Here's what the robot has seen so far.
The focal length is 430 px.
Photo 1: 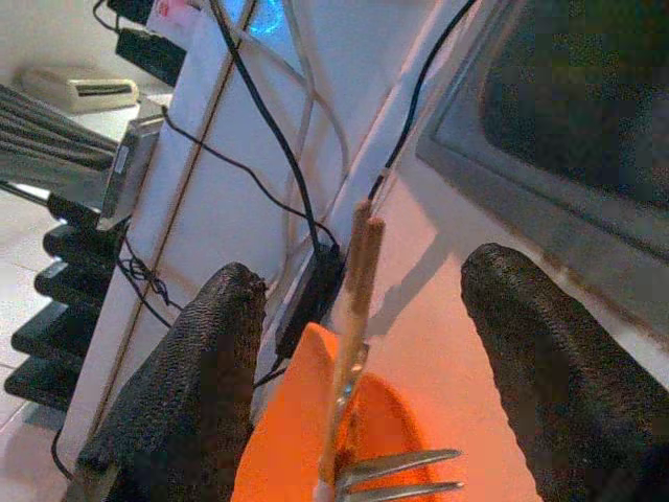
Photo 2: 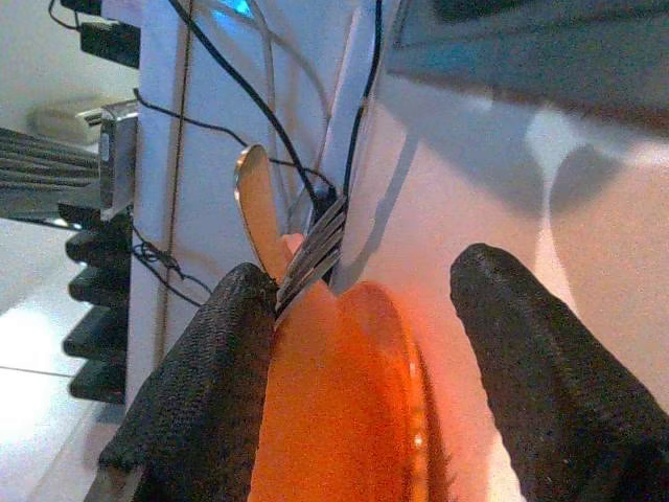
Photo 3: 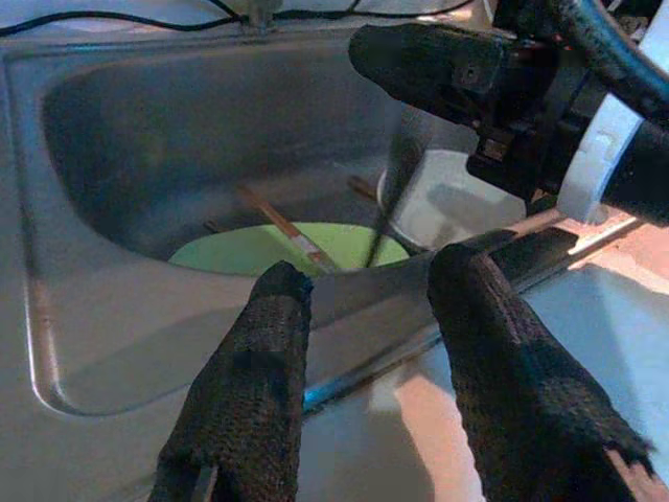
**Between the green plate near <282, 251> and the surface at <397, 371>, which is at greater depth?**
Looks like the green plate near <282, 251>.

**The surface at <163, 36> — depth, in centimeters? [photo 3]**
It's 39.2 centimetres away.

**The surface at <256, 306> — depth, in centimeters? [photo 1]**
It's 9.4 centimetres away.

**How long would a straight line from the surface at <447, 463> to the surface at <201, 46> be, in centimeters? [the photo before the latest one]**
It comes to 42.8 centimetres.

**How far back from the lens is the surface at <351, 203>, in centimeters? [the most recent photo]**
I'd estimate 49.6 centimetres.

